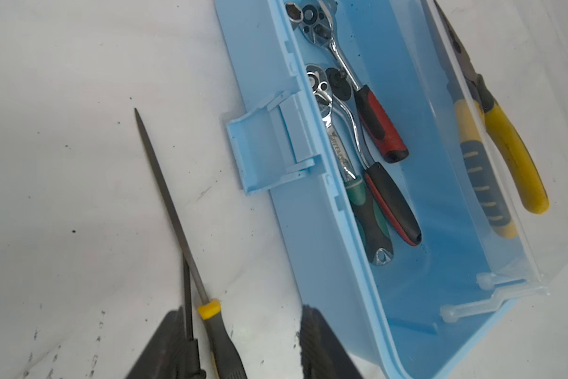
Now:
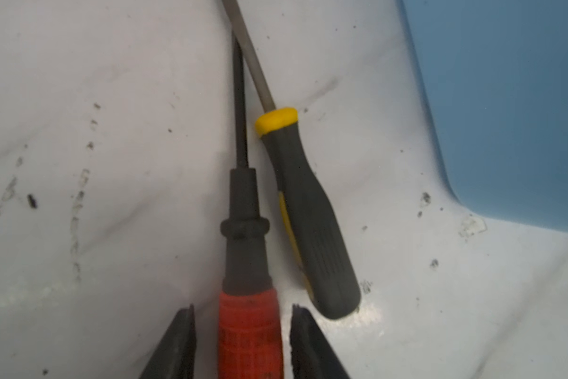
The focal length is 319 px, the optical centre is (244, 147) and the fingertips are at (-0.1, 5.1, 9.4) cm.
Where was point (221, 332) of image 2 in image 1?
out of view
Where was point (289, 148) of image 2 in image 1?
[217, 327]
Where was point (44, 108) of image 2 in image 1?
[71, 319]
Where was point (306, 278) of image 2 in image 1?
out of view
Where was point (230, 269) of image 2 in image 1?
out of view
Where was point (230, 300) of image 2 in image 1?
out of view
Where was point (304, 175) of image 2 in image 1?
[225, 342]
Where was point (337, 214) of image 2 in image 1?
[244, 362]
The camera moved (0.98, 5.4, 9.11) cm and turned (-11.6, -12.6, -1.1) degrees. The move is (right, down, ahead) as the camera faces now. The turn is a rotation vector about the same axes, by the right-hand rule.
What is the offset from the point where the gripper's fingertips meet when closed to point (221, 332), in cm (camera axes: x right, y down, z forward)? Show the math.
In image 1: out of view, so can't triangulate
Depth ≈ 9.0 cm
Right of the camera ≈ -0.7 cm
Down from the camera ≈ 4.9 cm
From the fingertips = (right, down, depth) - fingertips = (-0.7, 4.9, 9.0) - (-0.1, 5.1, 9.4) = (-0.6, -0.2, -0.4) cm
Between the fingers? yes
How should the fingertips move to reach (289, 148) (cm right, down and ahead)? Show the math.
In image 1: (217, 327)
Lens distortion: small, but non-square pixels can throw off triangulation
Depth ≈ 9.5 cm
Right of the camera = (x - centre x) · depth / focal length = (289 - 244) · 9.5 / 319 = 1.3 cm
Down from the camera = (y - centre y) · depth / focal length = (148 - 147) · 9.5 / 319 = 0.0 cm
From the fingertips = (right, down, depth) - fingertips = (1.3, 0.0, 9.5) - (-0.1, 5.1, 9.4) = (1.4, -5.1, 0.1) cm
Between the fingers? no
